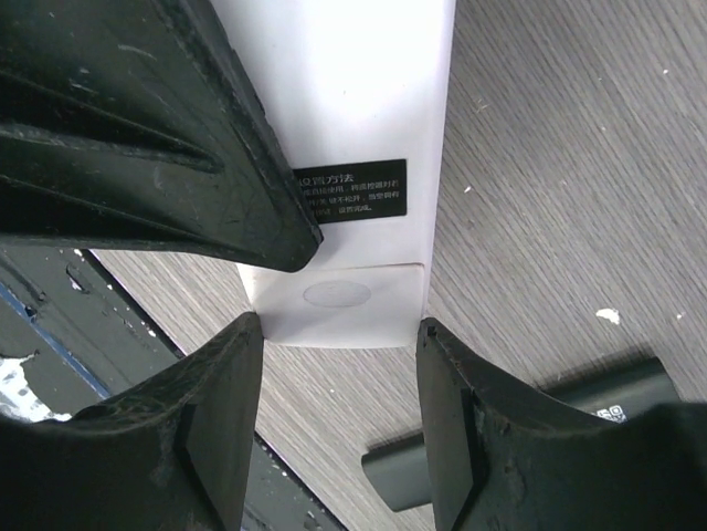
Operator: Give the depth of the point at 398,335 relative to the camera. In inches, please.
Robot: 5.7
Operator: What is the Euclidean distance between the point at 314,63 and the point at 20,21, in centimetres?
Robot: 4.5
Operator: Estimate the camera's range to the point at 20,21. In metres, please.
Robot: 0.068
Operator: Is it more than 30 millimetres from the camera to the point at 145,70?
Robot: Yes.
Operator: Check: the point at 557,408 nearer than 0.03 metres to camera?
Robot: No.
